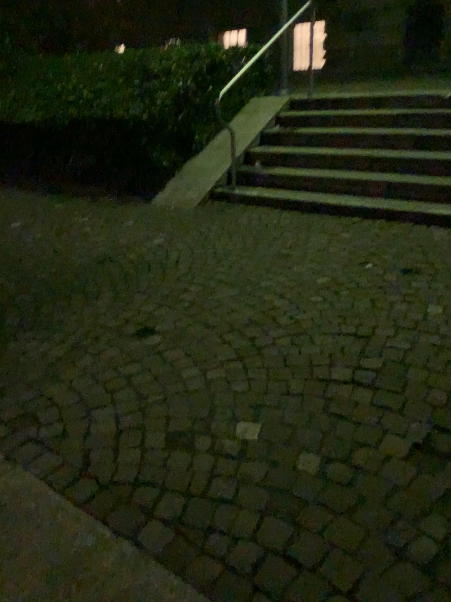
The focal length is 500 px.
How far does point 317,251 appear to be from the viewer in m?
3.54

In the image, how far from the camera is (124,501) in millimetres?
1544

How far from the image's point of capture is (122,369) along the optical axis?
230 centimetres

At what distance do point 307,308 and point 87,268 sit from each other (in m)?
1.71

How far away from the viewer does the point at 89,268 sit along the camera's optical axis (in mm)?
3596

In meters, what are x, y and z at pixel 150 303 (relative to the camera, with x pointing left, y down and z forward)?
(0.43, 0.05, 2.91)

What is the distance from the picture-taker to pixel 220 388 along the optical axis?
82.8 inches

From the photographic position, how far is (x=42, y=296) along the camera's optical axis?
3.14 m

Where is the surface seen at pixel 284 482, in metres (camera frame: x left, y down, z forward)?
(-0.19, 0.60, 1.60)

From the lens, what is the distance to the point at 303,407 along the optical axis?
196cm

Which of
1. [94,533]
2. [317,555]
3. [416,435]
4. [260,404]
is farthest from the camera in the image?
[260,404]

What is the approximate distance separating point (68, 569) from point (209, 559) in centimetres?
38

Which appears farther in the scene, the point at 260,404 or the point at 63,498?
the point at 260,404

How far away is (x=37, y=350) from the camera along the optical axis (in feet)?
8.20

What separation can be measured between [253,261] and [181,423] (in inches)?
67.7

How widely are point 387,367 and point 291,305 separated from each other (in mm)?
752

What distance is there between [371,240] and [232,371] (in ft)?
6.25

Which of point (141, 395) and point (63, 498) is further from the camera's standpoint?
point (141, 395)

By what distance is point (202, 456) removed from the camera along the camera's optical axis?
1.72 metres

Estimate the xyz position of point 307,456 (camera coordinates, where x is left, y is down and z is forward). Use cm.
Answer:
(-29, 55, 171)

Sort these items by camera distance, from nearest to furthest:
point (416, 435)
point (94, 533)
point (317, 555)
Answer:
1. point (317, 555)
2. point (94, 533)
3. point (416, 435)

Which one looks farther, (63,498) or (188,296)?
(188,296)

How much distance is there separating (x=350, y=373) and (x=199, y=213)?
290 cm
